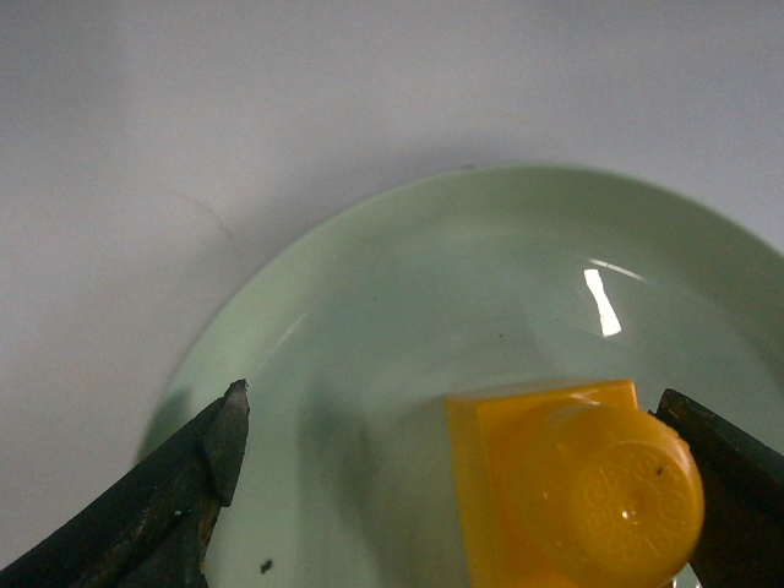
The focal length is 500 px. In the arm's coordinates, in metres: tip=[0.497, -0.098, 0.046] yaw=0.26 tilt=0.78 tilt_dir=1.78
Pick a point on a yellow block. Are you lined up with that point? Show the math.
Yellow block: pixel (576, 490)
Going straight down, the gripper lands at: (440, 416)
Error right in the image ≈ 0.013 m
Error up in the image ≈ -0.011 m
Image right, in the arm's axes = (cos(yaw), sin(yaw)) = (cos(0.26), sin(0.26)) = (0.966, 0.257)
Image up, in the arm's axes = (-sin(yaw), cos(yaw)) = (-0.257, 0.966)
Move = error right × image right + error up × image up = 0.013 × (0.966, 0.257) + (-0.011) × (-0.257, 0.966) = (0.015, -0.007) m
Target = tip + move = (0.497, -0.098) + (0.015, -0.007) = (0.512, -0.105) m
Distance to move = √(0.015² + (-0.007)²) = 0.017 m
Lined up (within 0.02 m)? 0.017 < 0.02, so yes
